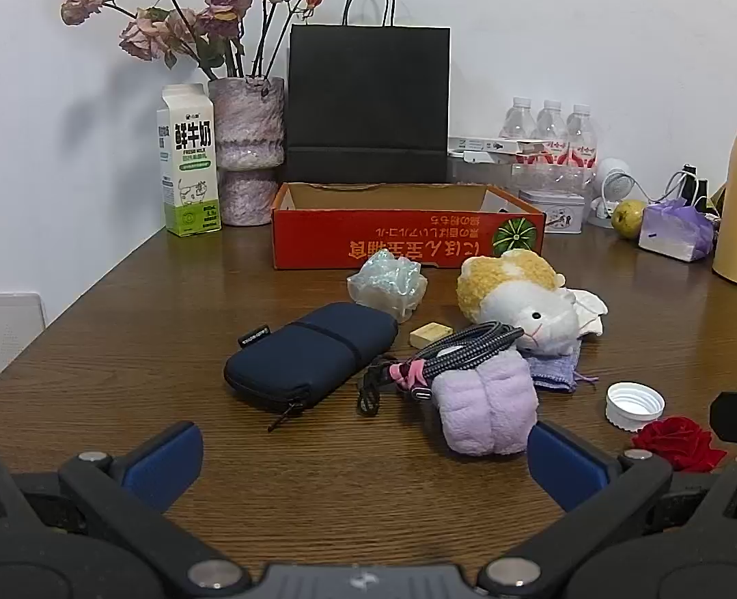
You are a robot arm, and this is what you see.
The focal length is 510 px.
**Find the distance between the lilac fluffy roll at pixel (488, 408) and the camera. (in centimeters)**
25.9cm

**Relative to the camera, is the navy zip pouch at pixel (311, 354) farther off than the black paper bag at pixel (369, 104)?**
no

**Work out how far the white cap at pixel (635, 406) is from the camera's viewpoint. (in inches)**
11.5in

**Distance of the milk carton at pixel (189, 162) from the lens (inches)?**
28.0in

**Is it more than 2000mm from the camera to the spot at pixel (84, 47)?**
no

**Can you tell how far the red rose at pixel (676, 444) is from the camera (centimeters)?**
22.5cm

